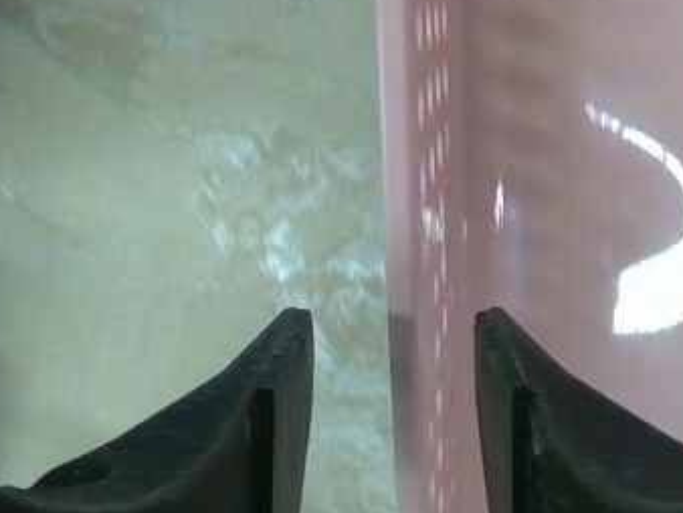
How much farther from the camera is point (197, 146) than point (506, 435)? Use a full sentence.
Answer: Measured from the camera, point (197, 146) sits behind point (506, 435) by 20.3 cm.
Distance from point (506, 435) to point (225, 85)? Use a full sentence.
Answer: In the real scene, point (225, 85) and point (506, 435) are separated by 22.8 cm, point to point.
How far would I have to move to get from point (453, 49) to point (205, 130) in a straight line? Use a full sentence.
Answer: Taking depth into account, point (453, 49) and point (205, 130) are 10.1 cm apart.
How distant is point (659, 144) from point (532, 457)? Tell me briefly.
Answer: Straight-line distance, point (532, 457) to point (659, 144): 21.4 cm.
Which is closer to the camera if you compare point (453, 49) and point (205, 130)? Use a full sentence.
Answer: Of the two, point (453, 49) and point (205, 130), the one nearest the camera is point (453, 49).
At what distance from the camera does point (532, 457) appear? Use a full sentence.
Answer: Relative to the camera, point (532, 457) sits at a depth of 8.4 cm.
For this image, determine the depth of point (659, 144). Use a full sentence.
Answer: The z-distance from the camera to point (659, 144) is 26.9 cm.
